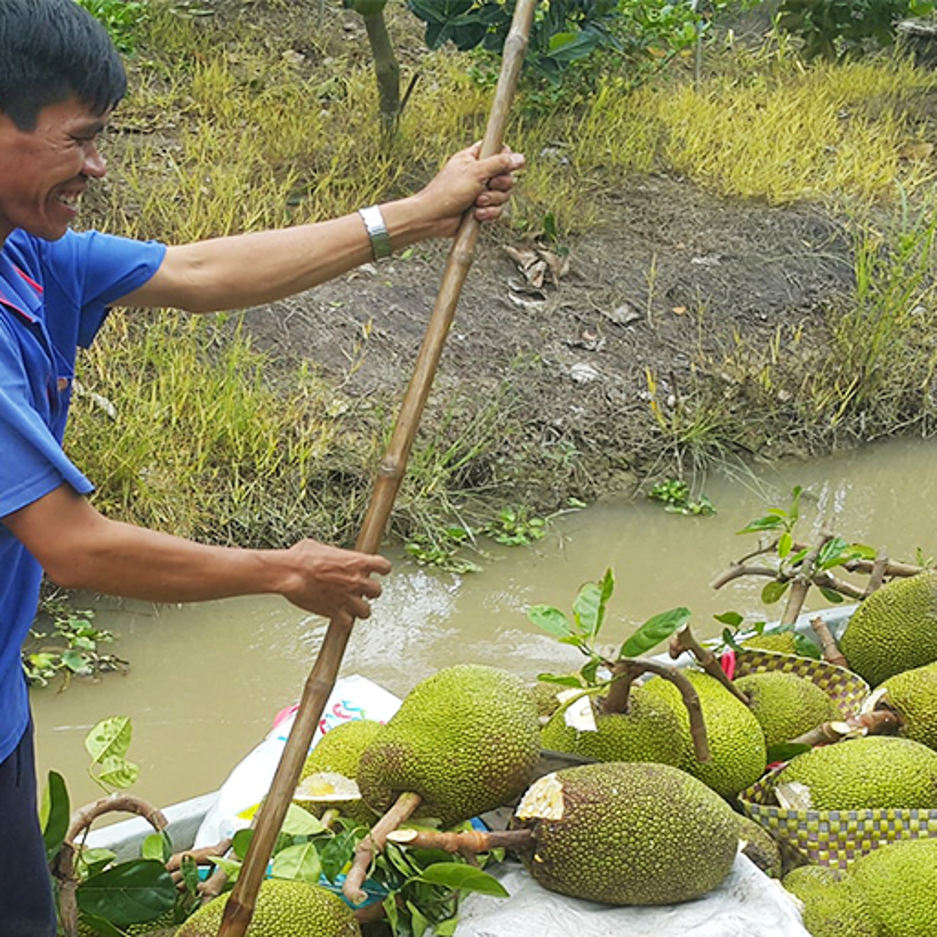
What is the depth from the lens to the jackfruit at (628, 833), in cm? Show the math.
Edges: (517, 817), (740, 817)
Actual span across the line of sight: about 35.1 cm
Span in pixels = 740 - 517 = 223 px
Focal length: about 1670 px
Depth = focal length * actual span / span in pixels = 1670 * 35.1 / 223 = 262.9 cm
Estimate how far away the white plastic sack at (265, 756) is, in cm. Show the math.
Edges: (193, 846), (393, 694)
Actual span across the line of sight: about 44.0 cm
Span in pixels = sqrt((393 - 193)^2 + (846 - 694)^2) = 251 px
Depth = focal length * actual span / span in pixels = 1670 * 44.0 / 251 = 292.7 cm
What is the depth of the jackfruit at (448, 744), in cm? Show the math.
Edges: (361, 754), (540, 754)
Actual span across the line of sight: about 28.6 cm
Span in pixels = 540 - 361 = 179 px
Depth = focal length * actual span / span in pixels = 1670 * 28.6 / 179 = 266.8 cm
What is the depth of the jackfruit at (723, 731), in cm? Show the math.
Edges: (652, 677), (731, 798)
Actual span across the line of sight: about 27.1 cm
Span in pixels = sqrt((731 - 652)^2 + (798 - 677)^2) = 145 px
Depth = focal length * actual span / span in pixels = 1670 * 27.1 / 145 = 312.1 cm
